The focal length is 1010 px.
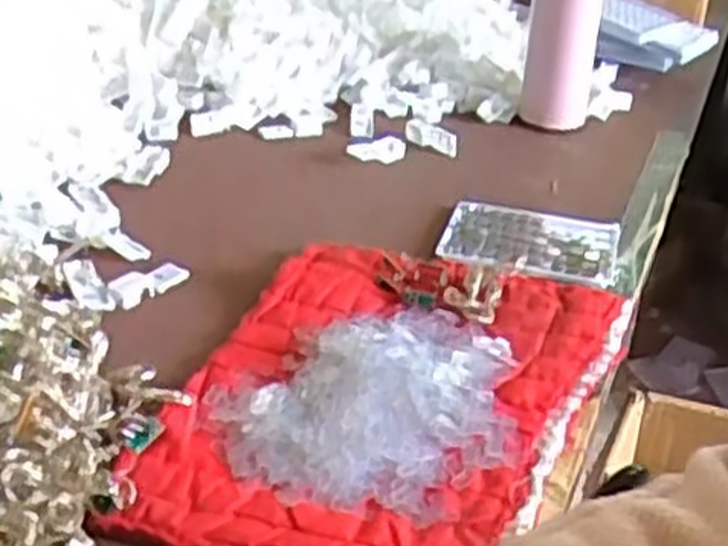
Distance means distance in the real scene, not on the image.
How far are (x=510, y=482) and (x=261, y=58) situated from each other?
591mm

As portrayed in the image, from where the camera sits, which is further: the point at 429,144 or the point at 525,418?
the point at 429,144

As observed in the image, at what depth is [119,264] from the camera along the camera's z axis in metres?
0.72

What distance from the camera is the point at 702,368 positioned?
1854mm

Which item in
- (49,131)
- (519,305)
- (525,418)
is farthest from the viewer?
(49,131)

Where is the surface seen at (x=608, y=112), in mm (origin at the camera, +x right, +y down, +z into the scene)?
(254, -167, 1046)

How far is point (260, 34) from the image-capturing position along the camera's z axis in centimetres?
100.6

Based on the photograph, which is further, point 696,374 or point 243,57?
point 696,374

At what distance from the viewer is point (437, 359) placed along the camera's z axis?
609mm

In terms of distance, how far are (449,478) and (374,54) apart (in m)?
0.60

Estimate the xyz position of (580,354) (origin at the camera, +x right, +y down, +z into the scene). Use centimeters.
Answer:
(13.6, 5.1, 62.1)

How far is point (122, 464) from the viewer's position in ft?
1.71

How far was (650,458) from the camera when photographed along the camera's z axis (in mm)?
1018

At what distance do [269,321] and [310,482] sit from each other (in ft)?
0.52

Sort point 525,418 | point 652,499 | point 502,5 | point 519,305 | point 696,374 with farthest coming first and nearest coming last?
point 696,374 → point 502,5 → point 519,305 → point 525,418 → point 652,499

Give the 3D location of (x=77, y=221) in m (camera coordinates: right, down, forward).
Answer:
(-0.198, -0.033, 0.749)

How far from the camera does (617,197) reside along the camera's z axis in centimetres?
100.3

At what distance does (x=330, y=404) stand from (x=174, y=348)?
142 mm

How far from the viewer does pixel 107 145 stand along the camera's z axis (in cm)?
86.0

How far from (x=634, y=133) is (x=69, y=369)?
2.304 ft

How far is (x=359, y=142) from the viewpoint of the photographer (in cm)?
90.9

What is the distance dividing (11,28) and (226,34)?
0.619 feet

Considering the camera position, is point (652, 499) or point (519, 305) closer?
point (652, 499)
